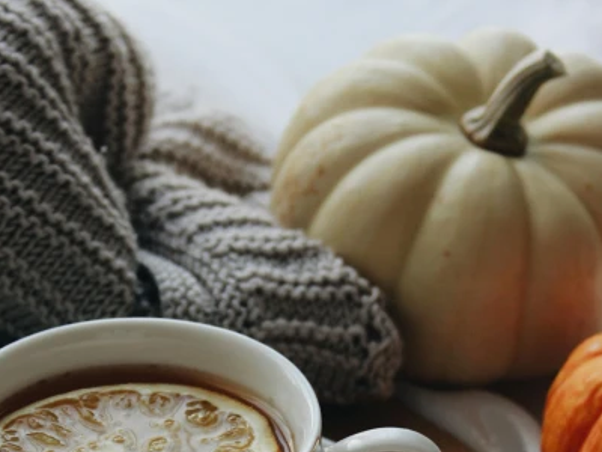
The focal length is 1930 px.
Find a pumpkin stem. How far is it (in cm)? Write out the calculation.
Location: (510, 104)
Edges: (479, 146), (550, 51)
Apparent size = √((550 − 479)² + (146 − 51)²) = 119 px
True size ≈ 3.2 cm
Distance = focal length × true size ÷ apparent size = 1930 × 3.2 ÷ 119 = 51.9 cm
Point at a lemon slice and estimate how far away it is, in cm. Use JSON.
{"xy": [131, 451], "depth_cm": 43.0}
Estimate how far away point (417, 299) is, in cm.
53.0
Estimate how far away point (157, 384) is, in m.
0.451
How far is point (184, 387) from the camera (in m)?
0.450
